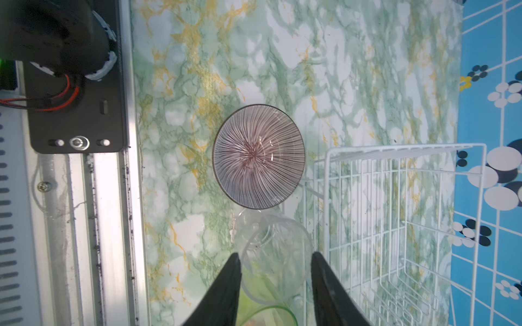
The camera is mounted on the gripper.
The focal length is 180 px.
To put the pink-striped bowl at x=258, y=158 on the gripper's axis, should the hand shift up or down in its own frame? down
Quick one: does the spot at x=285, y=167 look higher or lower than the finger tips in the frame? higher
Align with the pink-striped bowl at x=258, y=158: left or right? left
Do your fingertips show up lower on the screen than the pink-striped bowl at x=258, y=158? yes
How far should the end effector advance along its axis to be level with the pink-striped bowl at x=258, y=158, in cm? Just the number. 17.0
